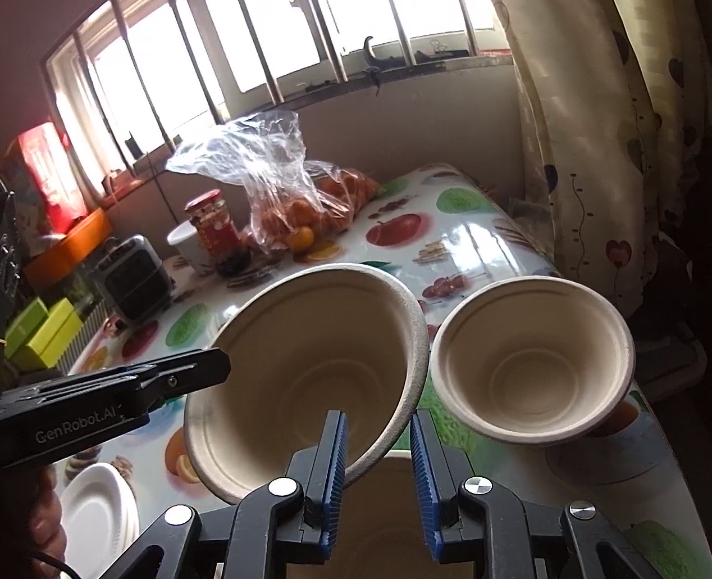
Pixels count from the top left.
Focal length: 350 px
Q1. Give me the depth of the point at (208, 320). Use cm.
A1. 44.7

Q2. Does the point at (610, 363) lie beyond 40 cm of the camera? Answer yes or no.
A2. No.

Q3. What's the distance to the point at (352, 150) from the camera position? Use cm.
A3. 67.3

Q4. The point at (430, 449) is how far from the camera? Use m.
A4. 0.090

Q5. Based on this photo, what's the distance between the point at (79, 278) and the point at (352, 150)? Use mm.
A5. 714

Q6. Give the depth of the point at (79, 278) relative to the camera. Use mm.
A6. 652

